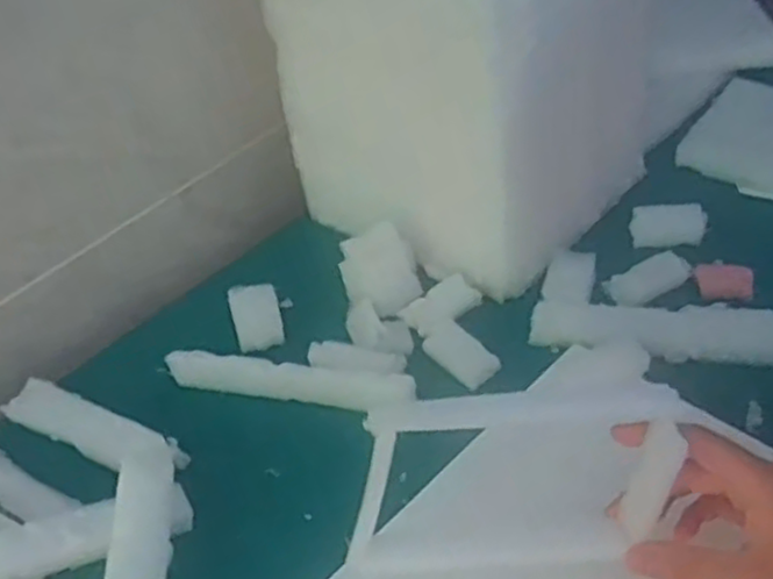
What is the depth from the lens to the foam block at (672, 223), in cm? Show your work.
Opposite edges: (628, 227), (707, 224)
Actual size across the line of sight ≈ 6.2 cm
Size in the image = √((707 - 628)² + (227 - 224)²) = 79 px
Focal length ≈ 830 px
Distance = focal length × actual size / size in the image = 830 × 6.2 / 79 = 65.1 cm
